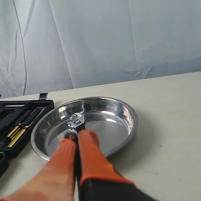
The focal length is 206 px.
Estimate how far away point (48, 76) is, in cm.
80.2
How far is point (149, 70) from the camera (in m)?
0.726
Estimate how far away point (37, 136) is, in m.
0.475
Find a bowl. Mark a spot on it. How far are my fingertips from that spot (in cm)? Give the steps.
Where the fingertips would meet: pixel (77, 146), depth ≈ 12.0 cm
Bowl: pixel (113, 121), depth ≈ 51.0 cm
Ahead = object depth - fingertip depth = 51.0 - 12.0 = 39.0 cm
Right of the fingertips ≈ 8.6 cm
Down from the fingertips ≈ 4.1 cm
Total distance = sqrt(ahead^2 + right^2 + down^2) = sqrt(39.0^2 + 8.6^2 + 4.1^2) = 40.1 cm
